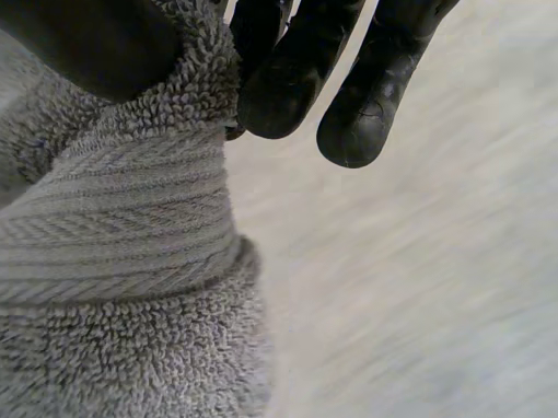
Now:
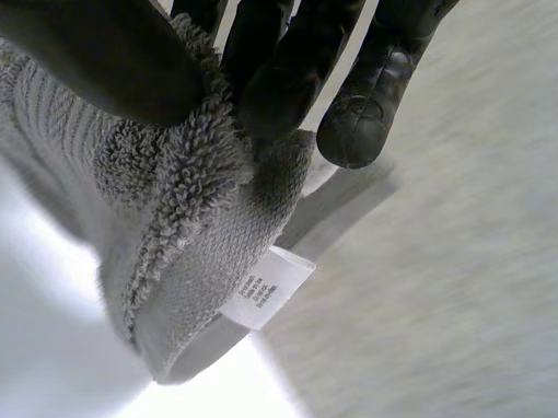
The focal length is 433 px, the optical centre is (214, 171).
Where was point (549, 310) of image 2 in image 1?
[428, 271]
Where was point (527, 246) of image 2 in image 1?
[399, 216]
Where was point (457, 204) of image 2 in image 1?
[333, 188]
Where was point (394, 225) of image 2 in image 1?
[281, 219]
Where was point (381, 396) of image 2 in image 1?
[300, 392]
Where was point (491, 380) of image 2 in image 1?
[394, 350]
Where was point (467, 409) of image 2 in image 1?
[379, 385]
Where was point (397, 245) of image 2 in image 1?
[288, 237]
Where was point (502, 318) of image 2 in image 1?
[392, 288]
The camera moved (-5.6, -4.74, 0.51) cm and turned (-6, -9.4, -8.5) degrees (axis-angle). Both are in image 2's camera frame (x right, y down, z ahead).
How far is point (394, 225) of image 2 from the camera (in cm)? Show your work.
In image 1: (281, 219)
Lens distortion: small
Corrected for the turn = (281, 219) rotated by (6, 9.4, 8.5) degrees = (350, 190)
Shift in x = 350 - 394 = -44 px
Pixels from centre = 350 - 214 = 136 px
Depth = (focal length * move right - pixels from centre * move ahead) / shift = (433 * (-5.6) - 136 * 0.51) / (-44) = (-2424.8 - 69.36) / (-44) = -2494.16 / (-44) = 56.7 cm
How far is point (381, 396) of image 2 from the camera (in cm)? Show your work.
In image 1: (300, 392)
Lens distortion: small
Corrected for the turn = (300, 392) rotated by (6, 9.4, 8.5) degrees = (340, 360)
Shift in x = 340 - 381 = -41 px
Pixels from centre = 340 - 214 = 126 px
Depth = (focal length * move right - pixels from centre * move ahead) / shift = (433 * (-5.6) - 126 * 0.51) / (-41) = (-2424.8 - 64.26) / (-41) = -2489.06 / (-41) = 60.7 cm
